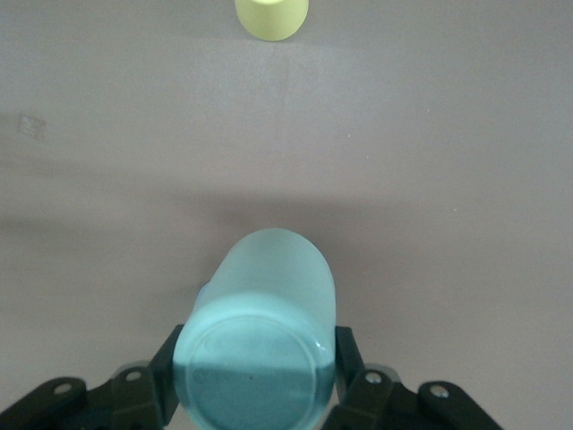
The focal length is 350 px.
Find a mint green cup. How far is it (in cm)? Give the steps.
Pixel: (253, 357)
Edge pixels: (183, 329), (334, 329)
Span in the image = 334 − 183 = 151 px
Real span ≈ 5.5 cm
Depth = focal length × real span ÷ span in the image = 350 × 5.5 ÷ 151 = 12.7 cm
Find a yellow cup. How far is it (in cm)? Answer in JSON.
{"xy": [271, 20], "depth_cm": 31.4}
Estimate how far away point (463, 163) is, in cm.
39.3
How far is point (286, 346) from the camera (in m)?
0.117
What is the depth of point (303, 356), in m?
0.117
